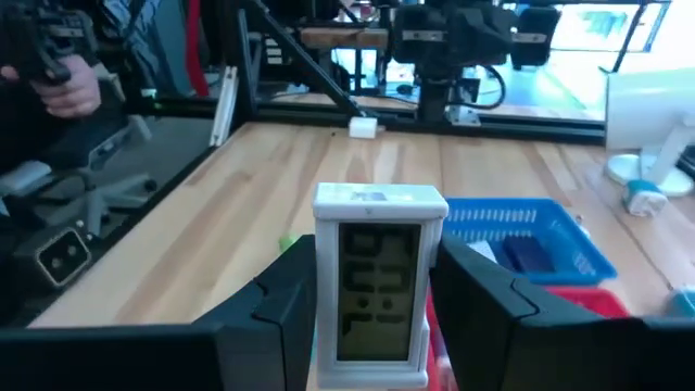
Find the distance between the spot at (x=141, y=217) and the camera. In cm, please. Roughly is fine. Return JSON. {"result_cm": 44}
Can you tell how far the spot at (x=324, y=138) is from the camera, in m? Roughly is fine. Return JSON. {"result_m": 0.64}
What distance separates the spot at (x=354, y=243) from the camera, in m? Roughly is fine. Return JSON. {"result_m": 0.10}
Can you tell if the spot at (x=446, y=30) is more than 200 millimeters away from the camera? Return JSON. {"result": true}
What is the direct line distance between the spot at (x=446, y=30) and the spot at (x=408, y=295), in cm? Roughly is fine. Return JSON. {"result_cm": 37}
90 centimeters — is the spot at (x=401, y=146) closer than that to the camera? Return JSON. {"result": true}
